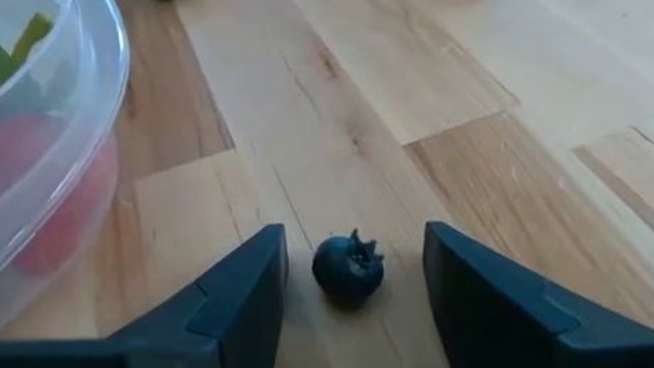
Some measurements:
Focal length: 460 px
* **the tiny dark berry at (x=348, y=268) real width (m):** 0.016
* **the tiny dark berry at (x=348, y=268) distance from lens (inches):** 3.9
